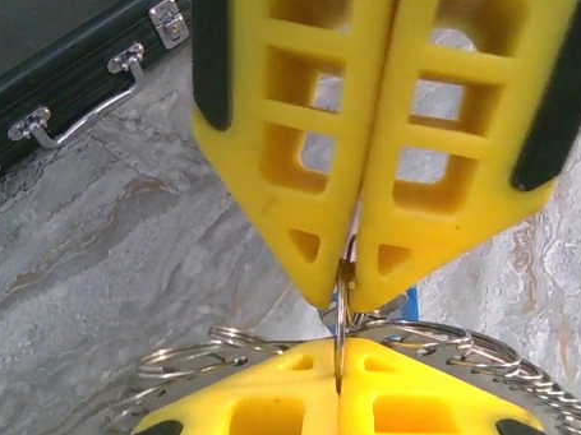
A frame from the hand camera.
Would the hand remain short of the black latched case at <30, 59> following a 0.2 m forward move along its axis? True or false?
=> True
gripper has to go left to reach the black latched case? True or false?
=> True
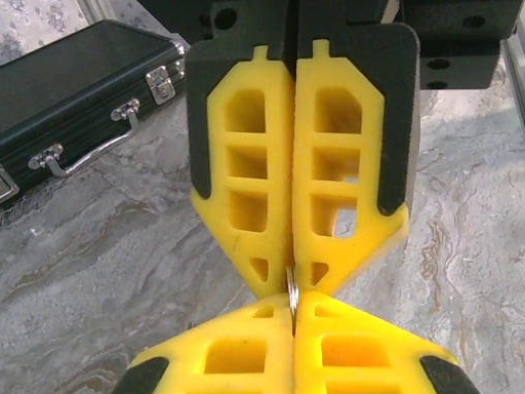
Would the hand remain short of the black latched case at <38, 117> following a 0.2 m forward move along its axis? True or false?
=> True
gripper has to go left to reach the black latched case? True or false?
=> True
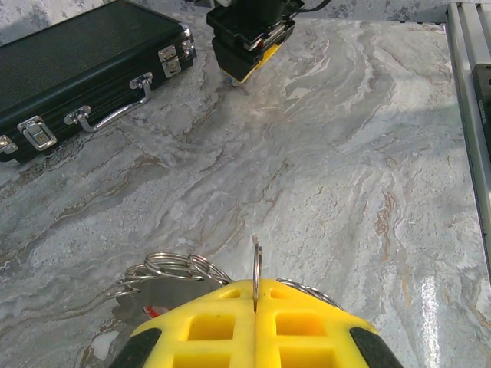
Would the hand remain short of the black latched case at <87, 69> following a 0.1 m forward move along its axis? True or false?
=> True
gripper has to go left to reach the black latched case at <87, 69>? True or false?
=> True
